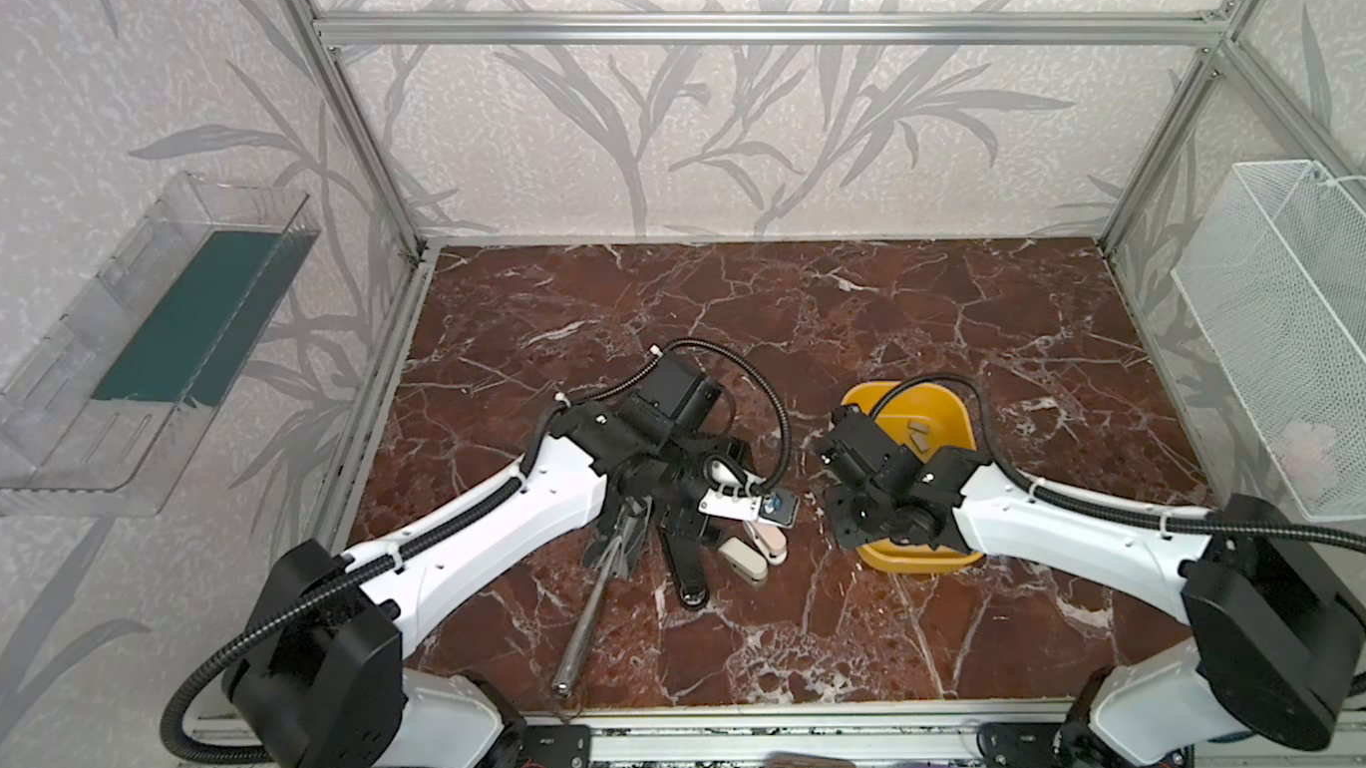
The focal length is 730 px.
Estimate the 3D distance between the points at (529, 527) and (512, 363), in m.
0.602
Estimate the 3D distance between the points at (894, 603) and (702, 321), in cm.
48.5
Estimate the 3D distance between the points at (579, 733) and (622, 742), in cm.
4.7
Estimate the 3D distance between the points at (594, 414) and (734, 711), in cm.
42.2
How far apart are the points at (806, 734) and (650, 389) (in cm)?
43.4
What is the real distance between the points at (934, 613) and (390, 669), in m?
0.631
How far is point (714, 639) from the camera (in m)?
0.840
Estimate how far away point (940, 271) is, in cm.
120.5
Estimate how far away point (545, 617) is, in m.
0.856
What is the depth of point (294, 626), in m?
0.462
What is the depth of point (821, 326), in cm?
113.0
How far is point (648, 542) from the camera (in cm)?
90.6
